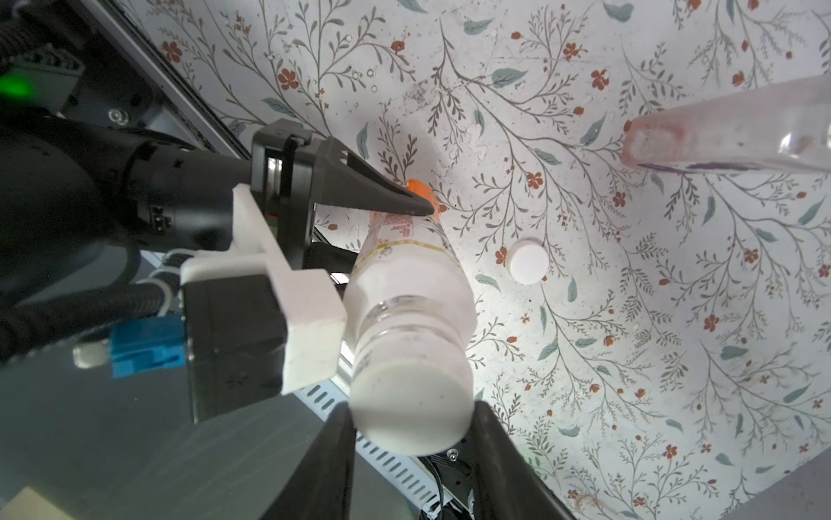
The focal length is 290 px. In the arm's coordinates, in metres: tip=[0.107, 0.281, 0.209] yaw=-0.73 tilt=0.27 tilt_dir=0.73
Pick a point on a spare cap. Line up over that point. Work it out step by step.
Spare cap: at (524, 260)
Going straight down, the gripper lands at: (413, 420)
Gap right in the picture ~ 0.114 m
Gap up in the picture ~ 0.009 m
Picture right, in the arm's axes = (cos(yaw), sin(yaw)) = (cos(-0.73), sin(-0.73)) = (0.745, -0.667)
Picture up, in the arm's axes = (-sin(yaw), cos(yaw)) = (0.667, 0.745)
Move = gap right * picture right + gap up * picture up = 0.114 * (0.745, -0.667) + 0.009 * (0.667, 0.745) = (0.091, -0.069) m
New position = tip + move = (0.107, 0.281) + (0.091, -0.069) = (0.198, 0.212) m
Distance to move = sqrt(0.091**2 + (-0.069)**2) = 0.114 m
Lined up to begin with (within 0.02 m)? 0.114 >= 0.02, so no
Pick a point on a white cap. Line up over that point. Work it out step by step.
White cap: at (411, 407)
Going straight down, the gripper lands at: (413, 420)
Gap right in the picture ~ -0.001 m
Gap up in the picture ~ 0.009 m
Picture right, in the arm's axes = (cos(yaw), sin(yaw)) = (cos(-0.73), sin(-0.73)) = (0.745, -0.667)
Picture up, in the arm's axes = (-sin(yaw), cos(yaw)) = (0.667, 0.745)
Move = gap right * picture right + gap up * picture up = -0.001 * (0.745, -0.667) + 0.009 * (0.667, 0.745) = (0.005, 0.007) m
New position = tip + move = (0.107, 0.281) + (0.005, 0.007) = (0.112, 0.288) m
Distance to move = sqrt(0.005**2 + 0.007**2) = 0.009 m
Lined up to begin with (within 0.02 m)? 0.009 < 0.02, so yes
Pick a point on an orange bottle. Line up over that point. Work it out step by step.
Orange bottle: at (406, 292)
Going straight down, the gripper lands at: (413, 420)
Gap right in the picture ~ -0.002 m
Gap up in the picture ~ 0.034 m
Picture right, in the arm's axes = (cos(yaw), sin(yaw)) = (cos(-0.73), sin(-0.73)) = (0.745, -0.667)
Picture up, in the arm's axes = (-sin(yaw), cos(yaw)) = (0.667, 0.745)
Move = gap right * picture right + gap up * picture up = -0.002 * (0.745, -0.667) + 0.034 * (0.667, 0.745) = (0.021, 0.027) m
New position = tip + move = (0.107, 0.281) + (0.021, 0.027) = (0.128, 0.308) m
Distance to move = sqrt(0.021**2 + 0.027**2) = 0.034 m
Lined up to begin with (within 0.02 m)? 0.034 >= 0.02, so no
